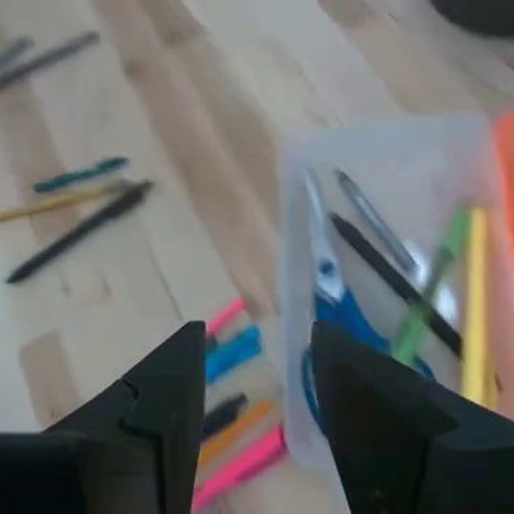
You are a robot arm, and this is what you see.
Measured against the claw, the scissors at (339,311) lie right.
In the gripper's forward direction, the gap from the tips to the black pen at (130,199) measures 273 millimetres.
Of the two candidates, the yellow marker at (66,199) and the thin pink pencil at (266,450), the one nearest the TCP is the thin pink pencil.
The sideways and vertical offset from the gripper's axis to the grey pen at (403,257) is 113 millimetres right and 50 millimetres down.
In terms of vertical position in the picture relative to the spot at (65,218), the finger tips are further down.
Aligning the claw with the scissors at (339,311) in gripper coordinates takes 69 millimetres right and 82 millimetres down.
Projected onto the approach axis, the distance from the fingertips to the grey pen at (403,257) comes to 191 millimetres.
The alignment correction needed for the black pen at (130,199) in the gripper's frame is 79 millimetres left and 30 millimetres down.
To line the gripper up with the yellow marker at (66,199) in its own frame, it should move 138 millimetres left and 35 millimetres down.
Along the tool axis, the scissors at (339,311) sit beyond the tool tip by 175 millimetres.
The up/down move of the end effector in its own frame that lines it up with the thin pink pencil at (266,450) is 158 millimetres down.
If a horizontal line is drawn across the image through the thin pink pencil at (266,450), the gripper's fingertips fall above it.
